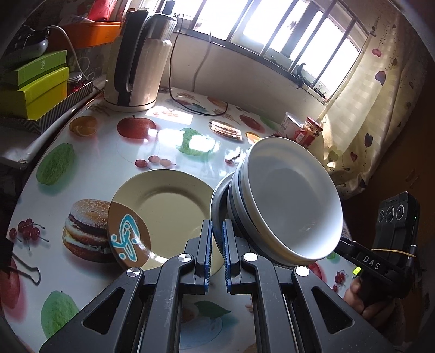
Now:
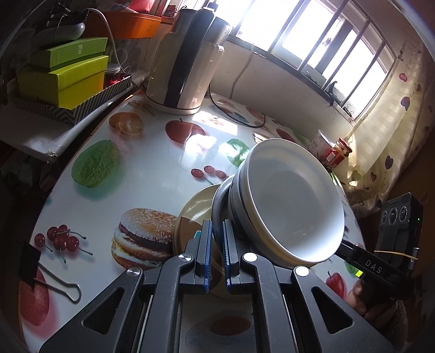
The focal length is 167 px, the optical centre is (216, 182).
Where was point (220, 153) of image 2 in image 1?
[168, 143]
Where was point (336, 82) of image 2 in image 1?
[304, 64]
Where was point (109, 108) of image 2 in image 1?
[72, 114]
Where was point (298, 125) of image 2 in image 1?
[267, 110]
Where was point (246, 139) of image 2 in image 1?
[201, 127]
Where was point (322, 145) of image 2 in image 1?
[291, 127]
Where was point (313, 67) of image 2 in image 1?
[278, 51]
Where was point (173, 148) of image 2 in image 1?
[121, 143]
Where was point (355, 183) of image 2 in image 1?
[334, 164]
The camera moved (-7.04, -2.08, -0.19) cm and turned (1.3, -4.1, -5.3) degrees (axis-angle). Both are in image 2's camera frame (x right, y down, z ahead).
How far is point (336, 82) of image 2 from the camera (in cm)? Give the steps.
Match in image 1: (304, 64)
Lens distortion: too large to triangulate
Depth by eye ≈ 51.7 cm
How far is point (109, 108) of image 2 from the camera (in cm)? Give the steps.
Match in image 1: (72, 114)
Lens distortion: too large to triangulate
Depth by eye ≈ 30.3 cm
